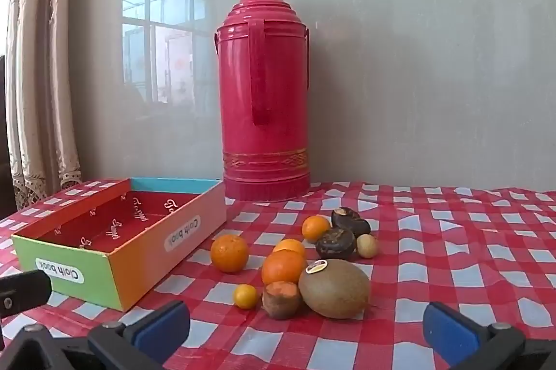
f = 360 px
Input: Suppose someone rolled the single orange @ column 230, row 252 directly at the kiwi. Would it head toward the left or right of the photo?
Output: right
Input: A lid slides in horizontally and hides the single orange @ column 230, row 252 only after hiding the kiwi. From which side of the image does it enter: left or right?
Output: right
